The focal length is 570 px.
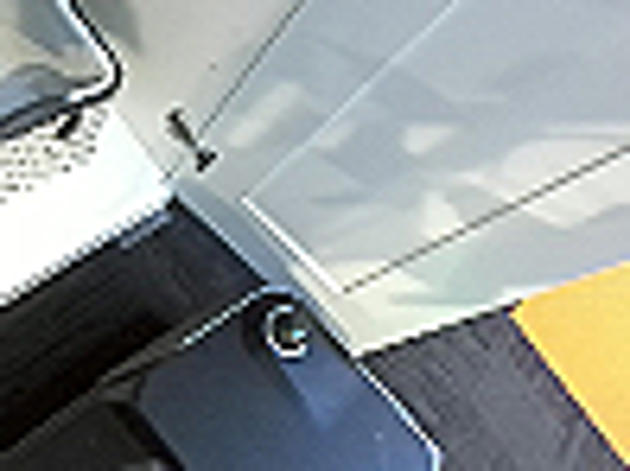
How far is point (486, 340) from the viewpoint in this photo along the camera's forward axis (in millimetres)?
1224

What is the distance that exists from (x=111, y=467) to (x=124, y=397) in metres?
0.065

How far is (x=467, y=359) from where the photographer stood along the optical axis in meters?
1.171

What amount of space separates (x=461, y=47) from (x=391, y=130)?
0.353 feet

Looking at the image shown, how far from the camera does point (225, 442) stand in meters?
0.532

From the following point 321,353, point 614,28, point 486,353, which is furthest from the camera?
point 486,353

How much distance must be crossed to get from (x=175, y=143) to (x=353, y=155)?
27.8 cm

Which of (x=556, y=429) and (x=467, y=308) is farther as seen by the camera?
(x=556, y=429)

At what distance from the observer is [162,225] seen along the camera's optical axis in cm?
90.3

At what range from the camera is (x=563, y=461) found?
1203 millimetres

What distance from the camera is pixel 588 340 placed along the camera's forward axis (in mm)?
1330

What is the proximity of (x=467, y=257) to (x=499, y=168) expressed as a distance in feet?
0.469

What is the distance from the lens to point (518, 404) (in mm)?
1200

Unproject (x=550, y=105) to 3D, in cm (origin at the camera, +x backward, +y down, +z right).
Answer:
(-50.7, -10.8, 19.2)

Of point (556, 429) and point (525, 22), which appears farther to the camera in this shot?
point (556, 429)

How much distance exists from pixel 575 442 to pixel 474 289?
2.449 feet

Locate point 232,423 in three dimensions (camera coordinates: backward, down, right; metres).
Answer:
(-0.545, 0.183, -0.081)

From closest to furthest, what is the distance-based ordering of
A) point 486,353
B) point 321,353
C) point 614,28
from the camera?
point 614,28
point 321,353
point 486,353

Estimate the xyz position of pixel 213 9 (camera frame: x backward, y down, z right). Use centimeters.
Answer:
(-60.9, -24.3, -11.0)

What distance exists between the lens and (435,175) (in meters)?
0.596

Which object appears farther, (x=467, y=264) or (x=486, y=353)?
(x=486, y=353)

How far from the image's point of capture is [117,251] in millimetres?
842

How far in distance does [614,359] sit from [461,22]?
109.5cm
